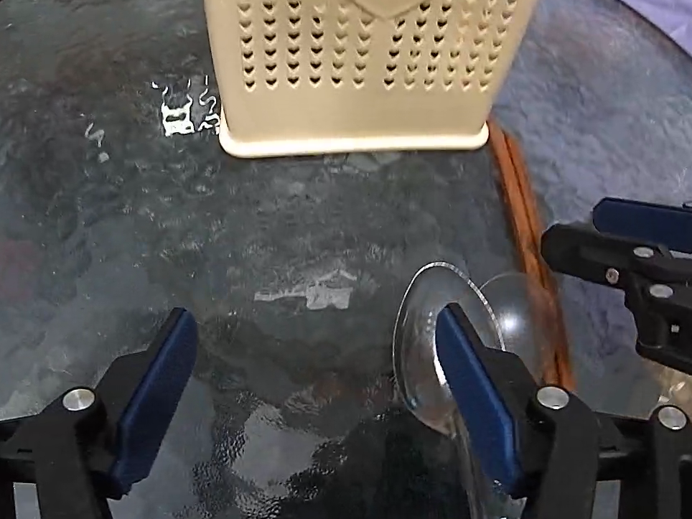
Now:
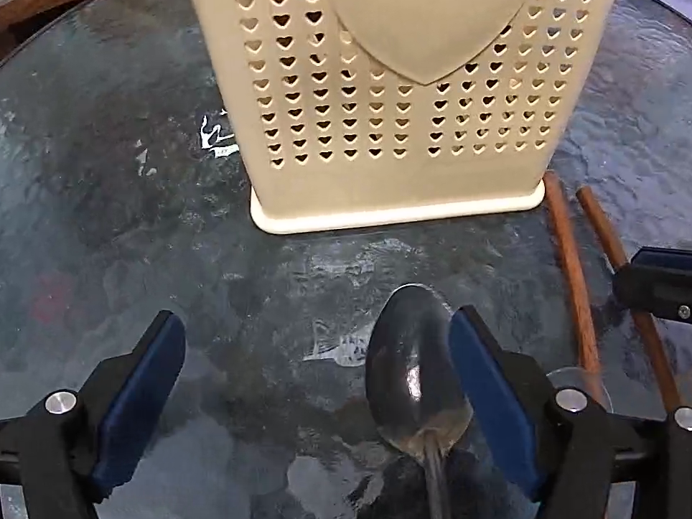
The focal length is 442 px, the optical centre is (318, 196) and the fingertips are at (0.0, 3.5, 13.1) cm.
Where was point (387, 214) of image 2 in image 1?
[345, 142]
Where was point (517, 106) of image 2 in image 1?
[463, 47]
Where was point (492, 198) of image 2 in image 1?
[439, 134]
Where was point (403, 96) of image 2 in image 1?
[364, 28]
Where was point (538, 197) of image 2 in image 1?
[482, 139]
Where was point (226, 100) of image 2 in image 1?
[212, 24]
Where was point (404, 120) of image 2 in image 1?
[364, 51]
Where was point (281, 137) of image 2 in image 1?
[255, 60]
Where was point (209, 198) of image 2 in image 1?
[167, 156]
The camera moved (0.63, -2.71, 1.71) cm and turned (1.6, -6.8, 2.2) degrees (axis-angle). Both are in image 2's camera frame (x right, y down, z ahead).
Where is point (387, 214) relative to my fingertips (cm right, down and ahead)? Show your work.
Match in image 1: (345, 142)
Lens distortion: small
With the camera's turn undone = (345, 142) rotated by (-1.6, 6.8, -2.2) degrees = (396, 152)
Parallax in y = 152 - 214 = -62 px
Pixels from centre = 152 - 196 = -44 px
Depth = (focal length * move down - pixels from centre * move ahead) / parallax = (442 * (-2.71) - (-44) * 1.71) / (-62) = (-1197.82 - (-75.24)) / (-62) = -1122.58 / (-62) = 18.1 cm
Right of the camera = (x - centre x) * depth / focal length = (387 - 318) * 18.1 / 442 = 2.8 cm
Down from the camera = (y - centre y) * depth / focal length = (214 - 196) * 18.1 / 442 = 0.7 cm
Offset = (right, down, depth) - fingertips = (2.8, 0.7, 18.1) - (0.0, 3.5, 13.1) = (2.8, -2.8, 5.0) cm
Between the fingers? no
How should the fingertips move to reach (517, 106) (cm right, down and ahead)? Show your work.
Match in image 1: (463, 47)
Lens distortion: too large to triangulate
Depth: about 14.4 cm
Right of the camera: about 7.1 cm
Down from the camera: about -3.2 cm
Offset = (right, down, depth) - fingertips = (7.1, -3.2, 14.4) - (0.0, 3.5, 13.1) = (7.1, -6.7, 1.3) cm
Between the fingers? no
